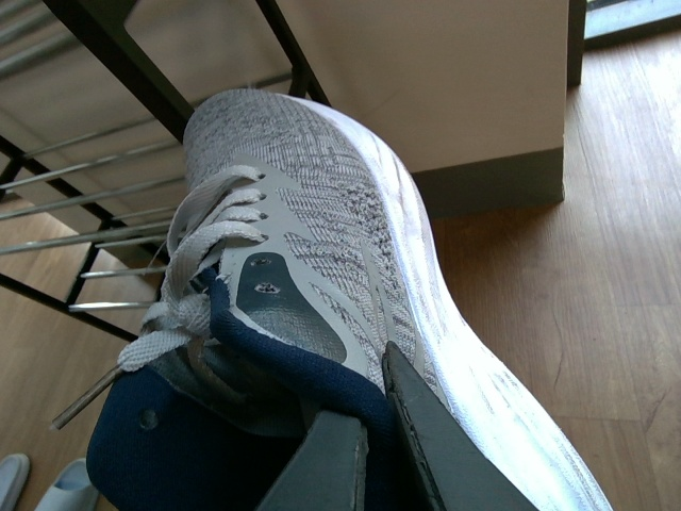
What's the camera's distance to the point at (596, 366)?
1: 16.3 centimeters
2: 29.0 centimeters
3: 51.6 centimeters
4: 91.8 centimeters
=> 3
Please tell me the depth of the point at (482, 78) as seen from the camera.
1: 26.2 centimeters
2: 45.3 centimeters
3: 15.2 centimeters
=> 2
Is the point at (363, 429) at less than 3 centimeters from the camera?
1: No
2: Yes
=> 1
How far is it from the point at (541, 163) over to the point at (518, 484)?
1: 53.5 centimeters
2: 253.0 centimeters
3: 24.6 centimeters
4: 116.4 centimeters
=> 1
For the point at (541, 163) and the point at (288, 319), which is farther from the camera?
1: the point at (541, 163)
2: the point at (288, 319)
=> 1
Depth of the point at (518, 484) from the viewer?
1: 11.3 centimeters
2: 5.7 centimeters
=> 1
